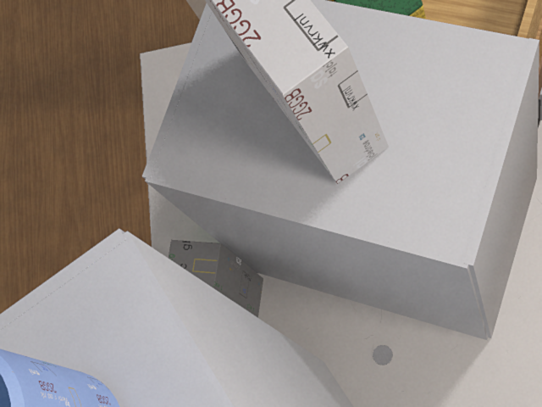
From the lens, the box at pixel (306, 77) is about 668mm away.
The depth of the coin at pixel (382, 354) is 1198mm.
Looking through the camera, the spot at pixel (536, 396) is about 1141mm away.
